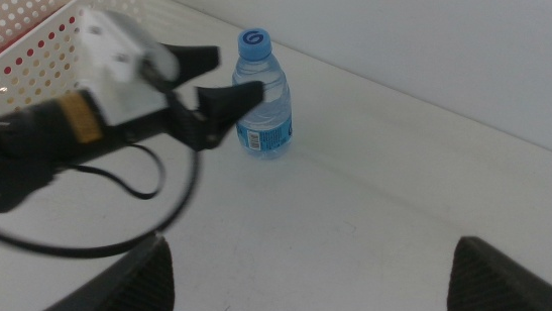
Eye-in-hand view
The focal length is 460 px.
<question>Range to the point at (380, 103)?</question>
<answer>About 24.6 inches.</answer>
<question>From the camera, how far is the point at (186, 52)?</question>
<answer>About 17.3 inches.</answer>
<question>Depth estimate for the point at (380, 76), please.</question>
<answer>About 25.1 inches.</answer>
